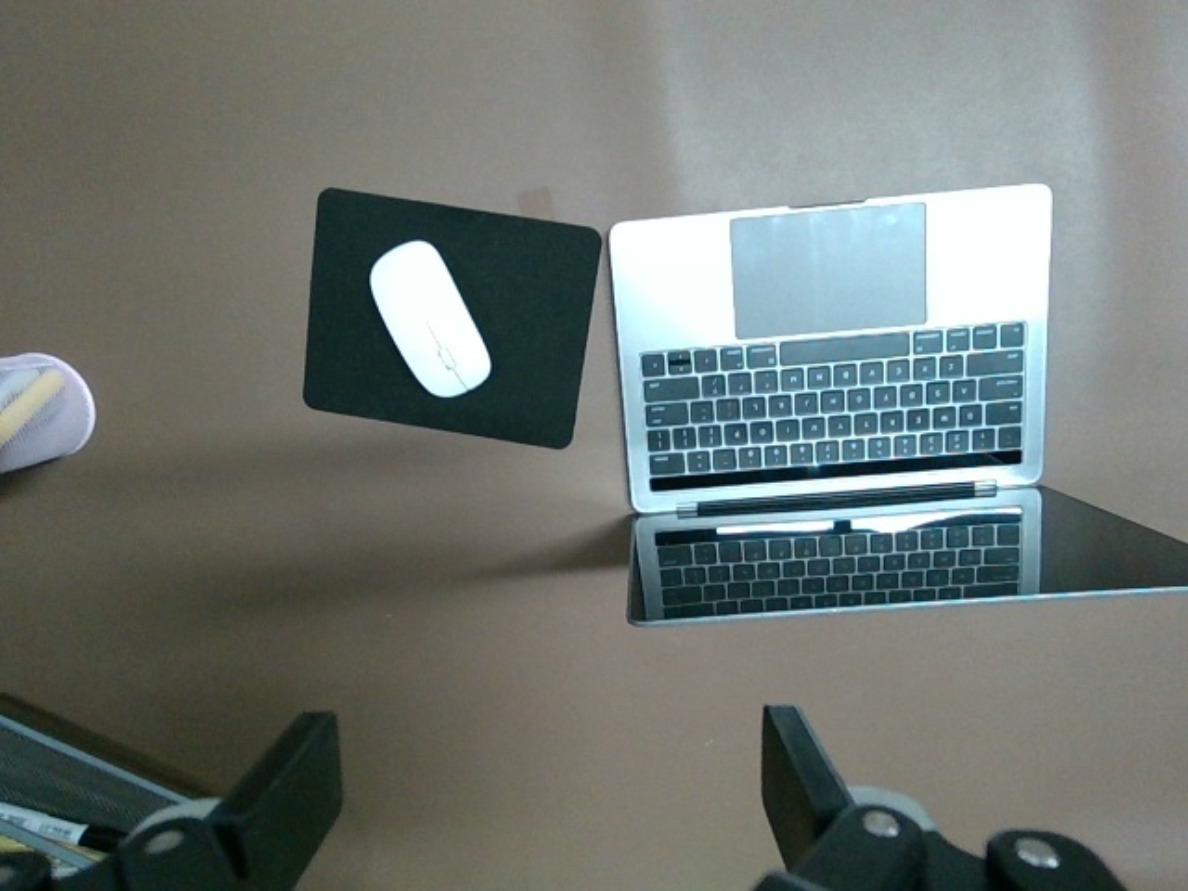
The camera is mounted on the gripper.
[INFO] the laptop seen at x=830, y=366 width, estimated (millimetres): 303
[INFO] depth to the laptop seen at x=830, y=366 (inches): 20
